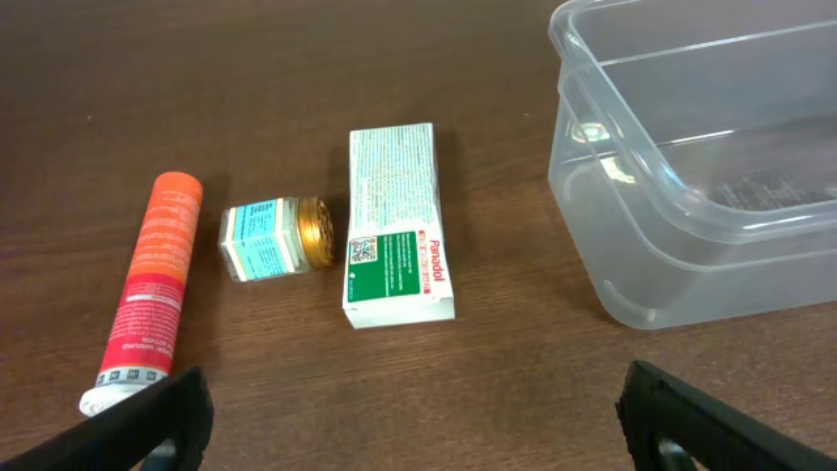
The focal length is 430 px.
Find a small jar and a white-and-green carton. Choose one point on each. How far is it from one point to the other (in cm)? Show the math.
Small jar: pixel (277, 233), depth ≈ 21.2 cm
White-and-green carton: pixel (396, 285), depth ≈ 19.8 cm
Gap across the image ≈ 6.5 cm
Depth gap = 21.2 - 19.8 = 1.4 cm
Total distance = √(gap across the image² + depth gap²) = √(6.5² + 1.4²) = 6.6 cm
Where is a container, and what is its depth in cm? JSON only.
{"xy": [693, 164], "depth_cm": 25.7}
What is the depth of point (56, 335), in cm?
23.0
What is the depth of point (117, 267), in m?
0.254
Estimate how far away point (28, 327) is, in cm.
23.6
